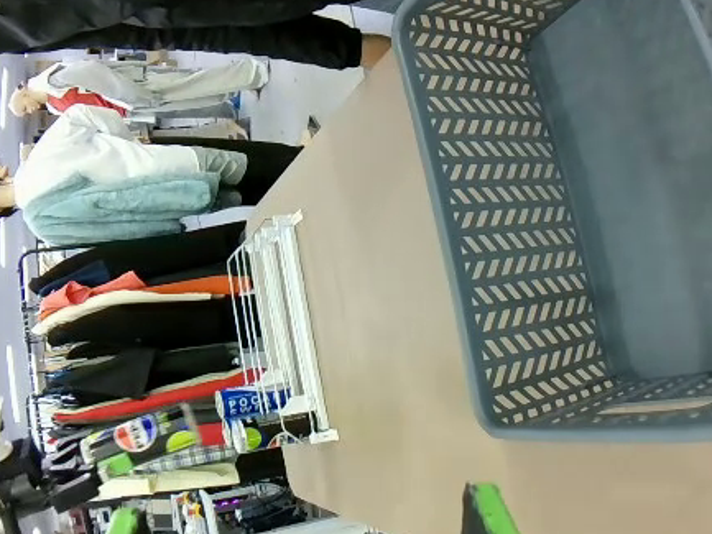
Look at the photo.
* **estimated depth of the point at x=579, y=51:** 424 mm
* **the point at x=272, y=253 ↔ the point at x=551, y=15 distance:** 815 mm
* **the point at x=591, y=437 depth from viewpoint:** 295 mm
